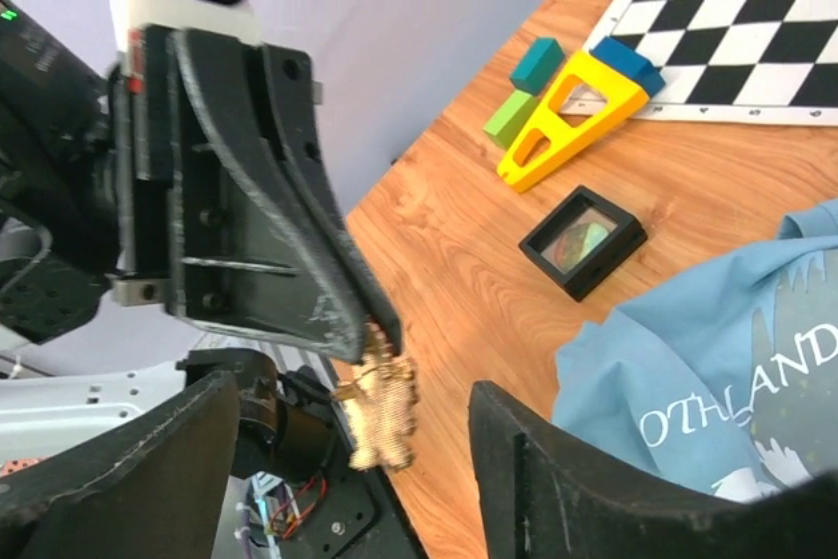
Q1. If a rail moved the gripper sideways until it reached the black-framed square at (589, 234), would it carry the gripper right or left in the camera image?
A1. right

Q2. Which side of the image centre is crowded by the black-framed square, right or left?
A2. right

